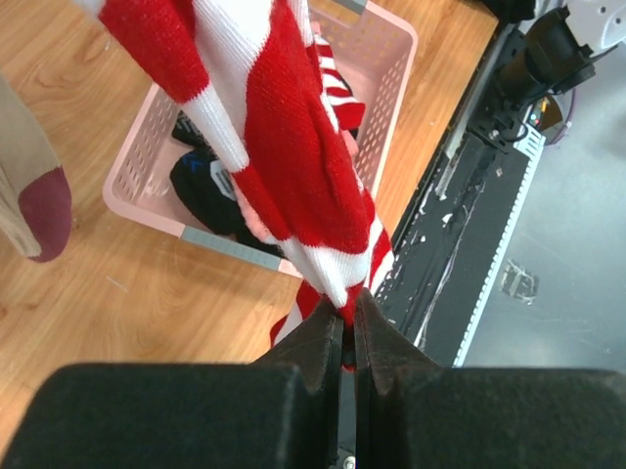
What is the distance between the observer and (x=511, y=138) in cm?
54.7

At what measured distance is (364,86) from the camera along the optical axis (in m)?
0.504

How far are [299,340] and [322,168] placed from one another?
40 millimetres

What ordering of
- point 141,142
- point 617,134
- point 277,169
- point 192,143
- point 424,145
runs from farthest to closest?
point 617,134
point 424,145
point 192,143
point 141,142
point 277,169

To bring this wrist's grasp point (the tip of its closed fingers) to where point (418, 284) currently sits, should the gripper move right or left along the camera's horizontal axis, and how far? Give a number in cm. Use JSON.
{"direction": "right", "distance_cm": 10.8}

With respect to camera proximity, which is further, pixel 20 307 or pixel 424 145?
pixel 424 145

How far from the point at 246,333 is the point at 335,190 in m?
0.340

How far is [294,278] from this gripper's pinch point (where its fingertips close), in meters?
0.295

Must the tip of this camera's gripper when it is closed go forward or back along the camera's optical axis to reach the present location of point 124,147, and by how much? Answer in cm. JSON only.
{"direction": "forward", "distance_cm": 19.1}

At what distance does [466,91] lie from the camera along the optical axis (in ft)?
1.819

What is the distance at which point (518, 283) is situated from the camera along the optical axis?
1.684ft

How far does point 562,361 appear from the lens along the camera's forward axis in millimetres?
510

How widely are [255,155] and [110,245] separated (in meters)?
0.349

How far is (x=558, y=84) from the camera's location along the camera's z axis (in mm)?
476

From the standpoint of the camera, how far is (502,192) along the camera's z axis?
534 mm

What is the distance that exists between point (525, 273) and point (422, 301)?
0.522 feet

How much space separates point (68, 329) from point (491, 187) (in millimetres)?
488

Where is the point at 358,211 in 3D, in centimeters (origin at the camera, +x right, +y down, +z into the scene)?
(1.2, -0.6, 10.6)

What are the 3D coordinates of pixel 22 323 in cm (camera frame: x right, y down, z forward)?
(-24.0, 7.4, 37.1)

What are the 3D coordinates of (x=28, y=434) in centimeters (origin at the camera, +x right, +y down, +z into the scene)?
(-2.1, 1.5, 3.3)

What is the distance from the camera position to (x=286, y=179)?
0.326ft

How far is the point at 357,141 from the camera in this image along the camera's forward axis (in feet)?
1.586

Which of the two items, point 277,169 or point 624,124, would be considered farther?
point 624,124

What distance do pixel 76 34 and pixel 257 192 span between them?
435 mm

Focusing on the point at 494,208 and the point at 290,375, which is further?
the point at 494,208

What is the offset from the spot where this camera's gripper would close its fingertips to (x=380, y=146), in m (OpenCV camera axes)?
(0.052, -0.106, 0.261)

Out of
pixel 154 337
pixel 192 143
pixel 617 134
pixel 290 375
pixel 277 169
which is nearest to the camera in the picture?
pixel 290 375
